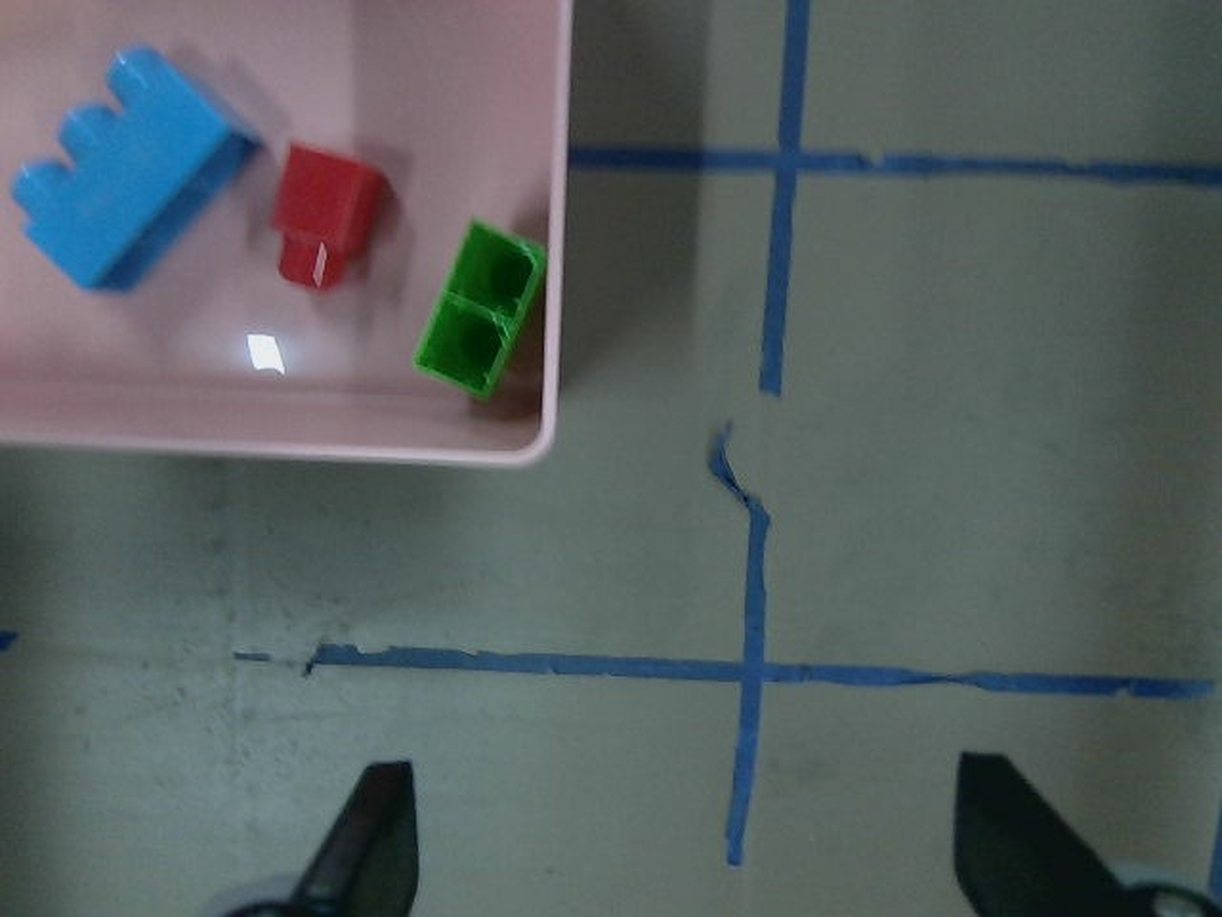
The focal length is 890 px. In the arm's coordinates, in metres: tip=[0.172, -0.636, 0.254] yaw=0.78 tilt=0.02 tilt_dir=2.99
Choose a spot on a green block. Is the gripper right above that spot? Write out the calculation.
Green block: at (493, 285)
Where the gripper would land: (650, 532)
Offset right in the image ~ -0.063 m
Offset up in the image ~ 0.111 m
Image right, in the arm's axes = (cos(yaw), sin(yaw)) = (cos(0.78), sin(0.78)) = (0.711, 0.703)
Image up, in the arm's axes = (-sin(yaw), cos(yaw)) = (-0.703, 0.711)
Move = offset right * image right + offset up * image up = -0.063 * (0.711, 0.703) + 0.111 * (-0.703, 0.711) = (-0.123, 0.035) m
Goal = tip + move = (0.172, -0.636) + (-0.123, 0.035) = (0.049, -0.601) m
Length of the move = sqrt((-0.123)**2 + 0.035**2) = 0.128 m
Lined up (within 0.02 m)? 0.128 >= 0.02, so no
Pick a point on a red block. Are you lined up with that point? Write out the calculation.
Red block: at (329, 195)
Where the gripper would land: (650, 532)
Offset right in the image ~ -0.127 m
Offset up in the image ~ 0.147 m
Image right, in the arm's axes = (cos(yaw), sin(yaw)) = (cos(0.78), sin(0.78)) = (0.711, 0.703)
Image up, in the arm's axes = (-sin(yaw), cos(yaw)) = (-0.703, 0.711)
Move = offset right * image right + offset up * image up = -0.127 * (0.711, 0.703) + 0.147 * (-0.703, 0.711) = (-0.194, 0.015) m
Goal = tip + move = (0.172, -0.636) + (-0.194, 0.015) = (-0.022, -0.621) m
Length of the move = sqrt((-0.194)**2 + 0.015**2) = 0.195 m
Lined up (within 0.02 m)? 0.195 >= 0.02, so no
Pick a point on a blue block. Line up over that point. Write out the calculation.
Blue block: at (155, 157)
Where the gripper would land: (650, 532)
Offset right in the image ~ -0.197 m
Offset up in the image ~ 0.164 m
Image right, in the arm's axes = (cos(yaw), sin(yaw)) = (cos(0.78), sin(0.78)) = (0.711, 0.703)
Image up, in the arm's axes = (-sin(yaw), cos(yaw)) = (-0.703, 0.711)
Move = offset right * image right + offset up * image up = -0.197 * (0.711, 0.703) + 0.164 * (-0.703, 0.711) = (-0.255, -0.022) m
Goal = tip + move = (0.172, -0.636) + (-0.255, -0.022) = (-0.083, -0.658) m
Length of the move = sqrt((-0.255)**2 + (-0.022)**2) = 0.256 m
Lined up before the move (within 0.02 m)? 0.256 >= 0.02, so no
